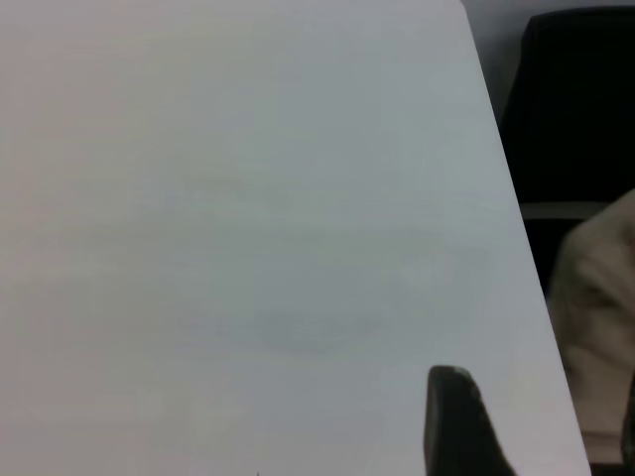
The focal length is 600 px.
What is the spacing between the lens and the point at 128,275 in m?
0.510

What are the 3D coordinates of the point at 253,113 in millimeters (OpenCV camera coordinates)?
(-60, -132, 616)

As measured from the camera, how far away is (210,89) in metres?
0.627

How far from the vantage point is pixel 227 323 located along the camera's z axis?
1.627 feet

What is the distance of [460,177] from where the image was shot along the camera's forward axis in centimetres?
59.7

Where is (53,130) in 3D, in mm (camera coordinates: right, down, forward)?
(-247, -108, 582)

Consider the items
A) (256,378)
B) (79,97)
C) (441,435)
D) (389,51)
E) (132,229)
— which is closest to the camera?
(441,435)

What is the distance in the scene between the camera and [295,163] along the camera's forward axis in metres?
0.588

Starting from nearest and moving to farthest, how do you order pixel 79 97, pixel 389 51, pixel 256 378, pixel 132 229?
pixel 256 378
pixel 132 229
pixel 79 97
pixel 389 51

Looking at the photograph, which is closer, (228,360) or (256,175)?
(228,360)

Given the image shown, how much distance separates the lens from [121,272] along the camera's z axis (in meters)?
0.511

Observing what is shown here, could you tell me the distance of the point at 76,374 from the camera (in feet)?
1.521

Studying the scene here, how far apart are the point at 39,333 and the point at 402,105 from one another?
411 millimetres

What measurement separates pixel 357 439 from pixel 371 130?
0.311m

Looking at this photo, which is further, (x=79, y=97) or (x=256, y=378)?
(x=79, y=97)

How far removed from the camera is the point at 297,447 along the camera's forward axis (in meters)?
0.450

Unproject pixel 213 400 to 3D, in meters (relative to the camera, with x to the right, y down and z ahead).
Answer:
(-0.075, 0.120, 0.463)

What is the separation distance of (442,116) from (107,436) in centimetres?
44.1

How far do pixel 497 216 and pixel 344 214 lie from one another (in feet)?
0.480

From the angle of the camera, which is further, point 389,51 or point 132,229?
point 389,51

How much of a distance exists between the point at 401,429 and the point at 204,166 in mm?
298

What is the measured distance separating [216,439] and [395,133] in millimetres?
347

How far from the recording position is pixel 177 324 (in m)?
0.492
